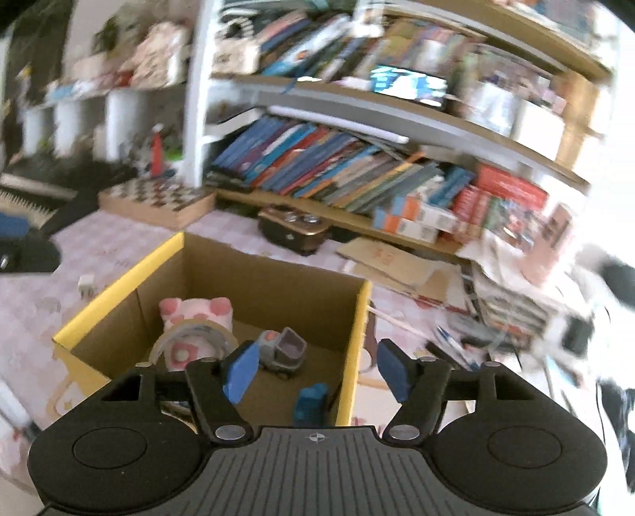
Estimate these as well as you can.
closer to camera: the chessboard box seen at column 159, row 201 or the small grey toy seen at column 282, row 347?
The small grey toy.
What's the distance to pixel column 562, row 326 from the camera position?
Approx. 39.5 cm.
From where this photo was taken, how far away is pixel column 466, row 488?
Approx. 3.6 cm.
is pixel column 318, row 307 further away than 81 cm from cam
No.
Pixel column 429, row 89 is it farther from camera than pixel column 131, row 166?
No.
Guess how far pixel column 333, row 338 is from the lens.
Approx. 36.0 cm.
